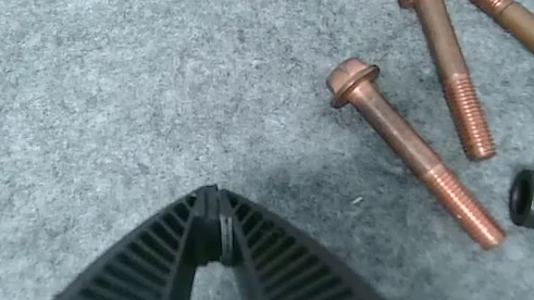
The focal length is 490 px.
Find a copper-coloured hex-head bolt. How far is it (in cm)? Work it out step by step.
Pixel: (352, 78)
Edges: (336, 69), (480, 205)
Apparent span = √((480 − 336)² + (205 − 69)²) = 198 px
Actual span ≈ 6.3 cm
Distance = focal length × actual span / apparent span = 490 × 6.3 / 198 = 15.6 cm
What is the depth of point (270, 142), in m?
0.176
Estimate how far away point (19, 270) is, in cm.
16.3
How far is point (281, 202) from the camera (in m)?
0.167
